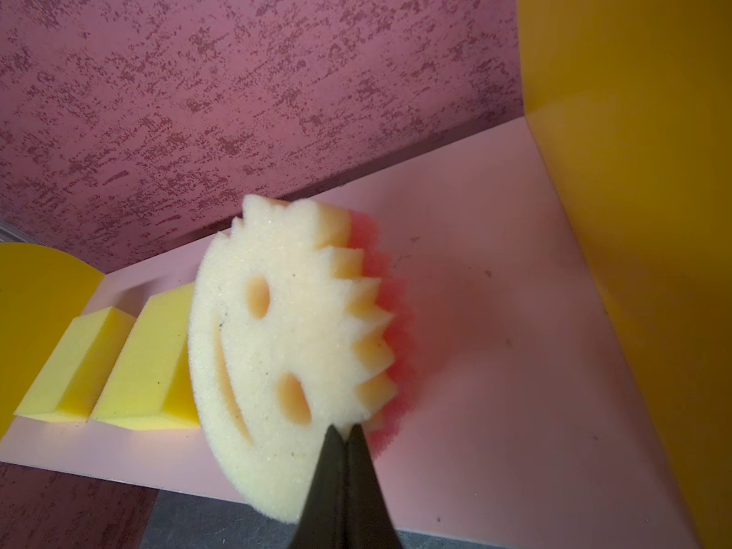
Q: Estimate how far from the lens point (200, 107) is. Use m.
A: roughly 0.316 m
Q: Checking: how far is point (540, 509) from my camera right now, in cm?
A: roughly 10.6 cm
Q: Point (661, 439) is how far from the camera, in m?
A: roughly 0.104 m
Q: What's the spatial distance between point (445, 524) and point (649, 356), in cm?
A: roughly 8.2 cm
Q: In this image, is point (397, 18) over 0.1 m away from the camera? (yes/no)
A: yes
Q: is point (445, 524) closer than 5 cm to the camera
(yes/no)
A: no
